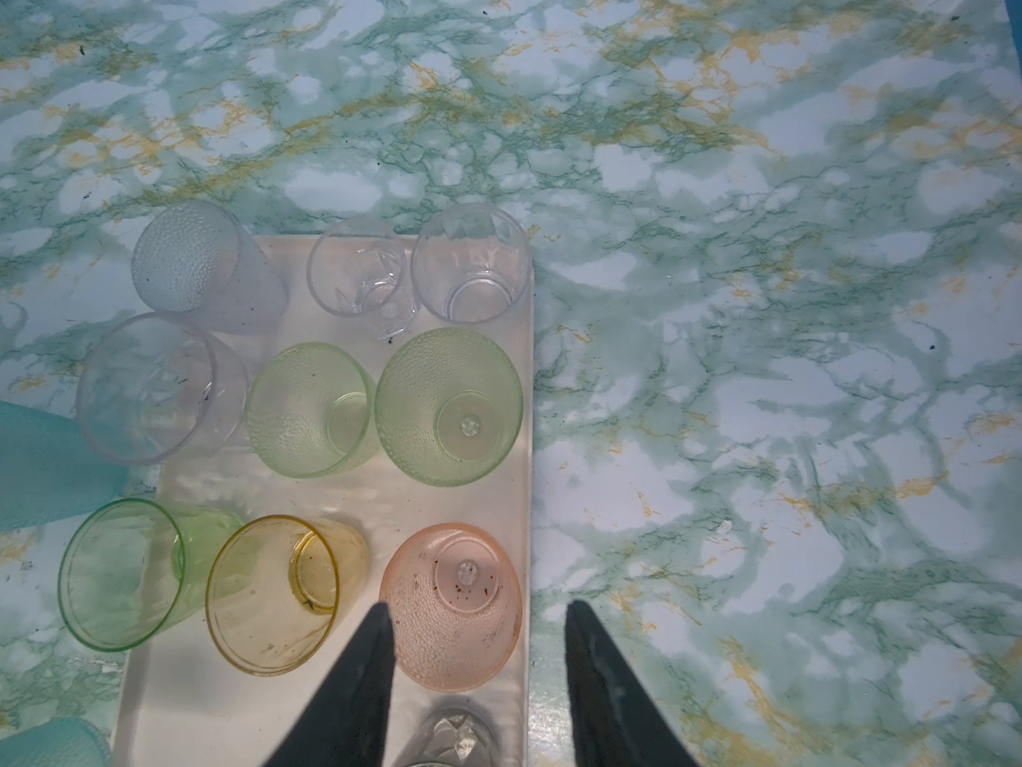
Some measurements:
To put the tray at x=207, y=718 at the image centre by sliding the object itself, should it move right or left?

right

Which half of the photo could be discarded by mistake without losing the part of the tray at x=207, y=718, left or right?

right

